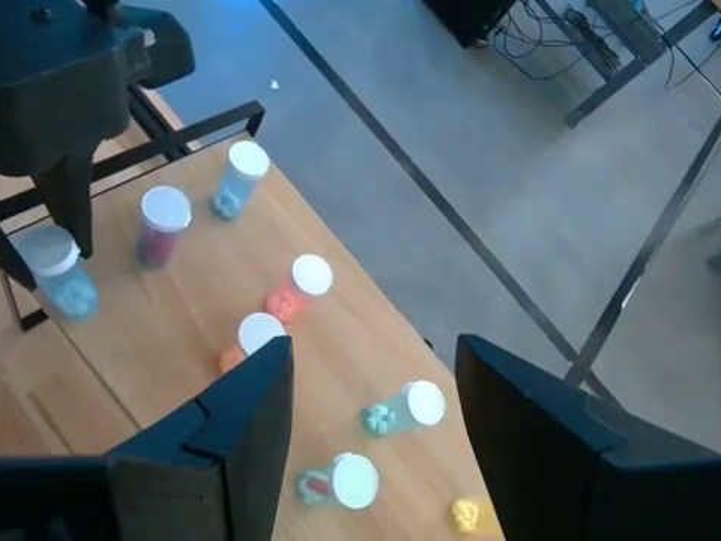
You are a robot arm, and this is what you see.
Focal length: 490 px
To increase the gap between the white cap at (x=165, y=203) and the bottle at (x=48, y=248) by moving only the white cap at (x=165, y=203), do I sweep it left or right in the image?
right

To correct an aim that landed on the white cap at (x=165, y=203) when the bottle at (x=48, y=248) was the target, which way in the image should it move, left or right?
left

